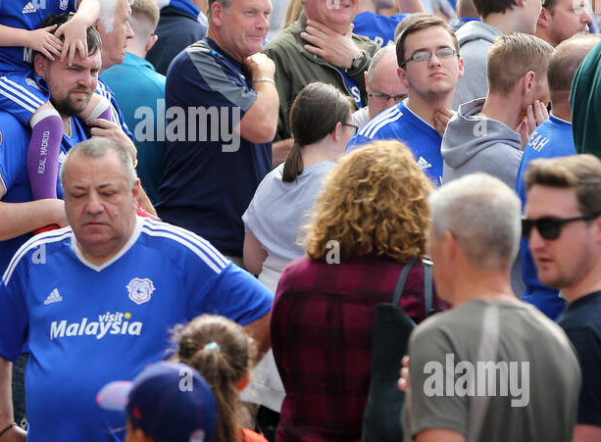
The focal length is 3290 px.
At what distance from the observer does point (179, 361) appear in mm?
8868

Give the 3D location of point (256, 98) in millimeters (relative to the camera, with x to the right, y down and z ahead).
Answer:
(-184, -512, 13753)

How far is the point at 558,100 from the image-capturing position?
41.7 ft

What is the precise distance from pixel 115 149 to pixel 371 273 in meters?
1.21

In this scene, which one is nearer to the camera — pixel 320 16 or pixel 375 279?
pixel 375 279

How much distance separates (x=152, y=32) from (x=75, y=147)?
5573mm

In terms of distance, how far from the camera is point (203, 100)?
13.7m

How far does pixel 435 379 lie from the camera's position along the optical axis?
7.70 m

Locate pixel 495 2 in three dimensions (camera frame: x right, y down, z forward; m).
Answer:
(0.85, -0.96, 14.41)

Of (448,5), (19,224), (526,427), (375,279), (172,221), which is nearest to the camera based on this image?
(526,427)

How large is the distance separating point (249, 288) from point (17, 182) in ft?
6.18

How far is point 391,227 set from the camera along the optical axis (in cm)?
928

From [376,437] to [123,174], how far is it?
1.74 meters

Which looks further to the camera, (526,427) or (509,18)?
(509,18)

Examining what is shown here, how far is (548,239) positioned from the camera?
8521 mm

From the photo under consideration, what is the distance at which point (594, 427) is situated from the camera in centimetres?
825

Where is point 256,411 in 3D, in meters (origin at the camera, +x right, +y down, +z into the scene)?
(-0.17, 0.75, 13.05)

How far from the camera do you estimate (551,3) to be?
15168mm

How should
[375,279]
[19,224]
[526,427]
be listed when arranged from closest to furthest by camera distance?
[526,427]
[375,279]
[19,224]

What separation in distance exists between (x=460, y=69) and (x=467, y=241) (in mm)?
4892

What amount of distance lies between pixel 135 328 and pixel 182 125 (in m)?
3.93

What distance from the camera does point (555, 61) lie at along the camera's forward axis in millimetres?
12643

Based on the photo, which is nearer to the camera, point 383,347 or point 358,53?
point 383,347
